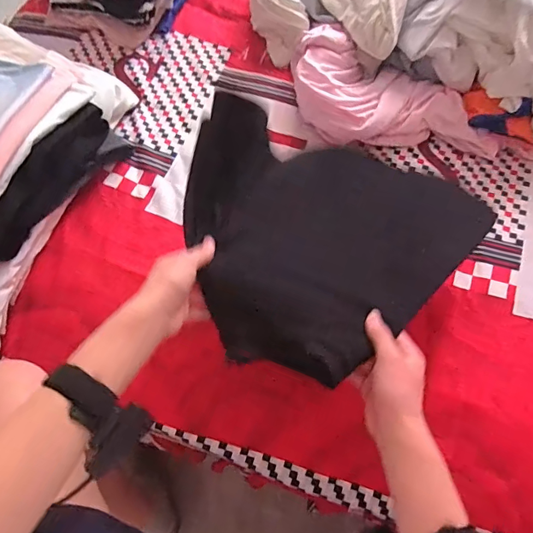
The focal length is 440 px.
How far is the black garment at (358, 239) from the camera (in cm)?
54.6
